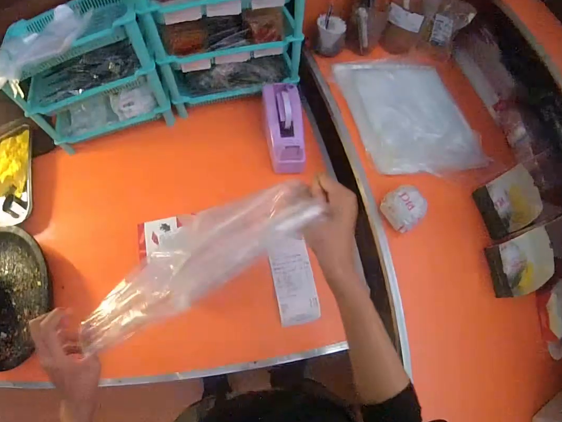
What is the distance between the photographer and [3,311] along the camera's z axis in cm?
49.6

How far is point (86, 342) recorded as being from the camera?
0.31 meters

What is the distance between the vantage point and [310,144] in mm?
732

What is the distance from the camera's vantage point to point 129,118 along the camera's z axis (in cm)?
68.8

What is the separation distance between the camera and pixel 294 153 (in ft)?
2.14

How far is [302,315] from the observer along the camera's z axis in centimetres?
59.1

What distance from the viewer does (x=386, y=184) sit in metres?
0.60

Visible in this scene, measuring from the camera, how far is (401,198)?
0.55 m

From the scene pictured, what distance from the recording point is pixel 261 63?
28.83 inches
